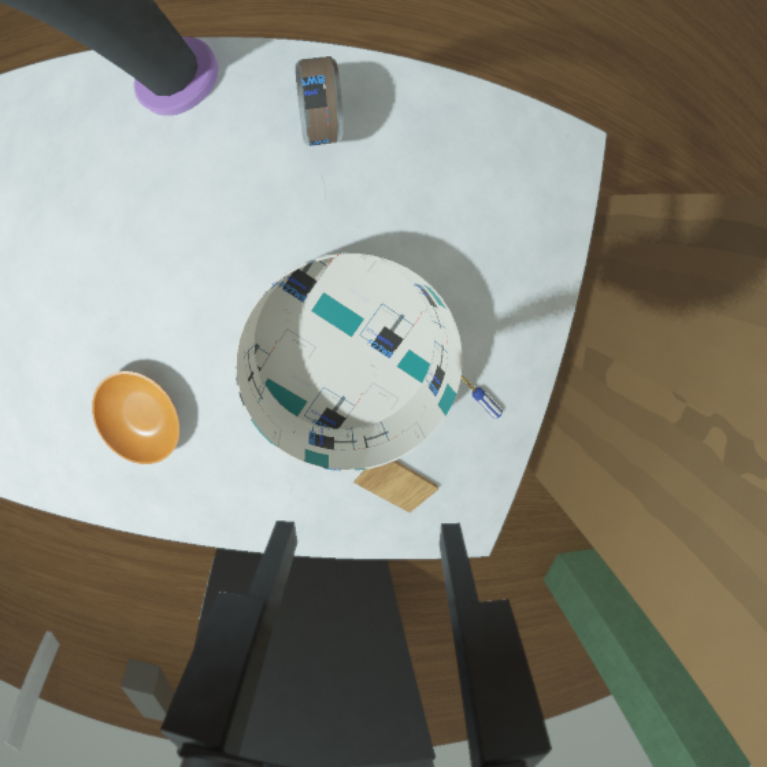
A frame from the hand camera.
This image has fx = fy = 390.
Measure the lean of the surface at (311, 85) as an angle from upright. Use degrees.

89 deg

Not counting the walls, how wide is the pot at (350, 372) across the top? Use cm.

20 centimeters

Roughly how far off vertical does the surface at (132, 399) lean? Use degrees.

90 deg

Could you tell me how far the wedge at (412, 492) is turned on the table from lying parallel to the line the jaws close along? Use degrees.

39 deg

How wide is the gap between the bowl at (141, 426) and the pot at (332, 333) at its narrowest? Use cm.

10 centimeters

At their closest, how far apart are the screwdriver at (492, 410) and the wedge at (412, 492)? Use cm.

11 centimeters

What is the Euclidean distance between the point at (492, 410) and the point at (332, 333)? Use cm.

21 centimeters

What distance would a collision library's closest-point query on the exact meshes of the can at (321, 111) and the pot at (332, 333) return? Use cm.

10 centimeters

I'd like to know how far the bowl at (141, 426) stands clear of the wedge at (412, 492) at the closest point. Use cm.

22 centimeters

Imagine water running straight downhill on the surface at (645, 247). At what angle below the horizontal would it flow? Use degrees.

90 deg

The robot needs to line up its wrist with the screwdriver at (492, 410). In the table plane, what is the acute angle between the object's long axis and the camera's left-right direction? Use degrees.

45 deg

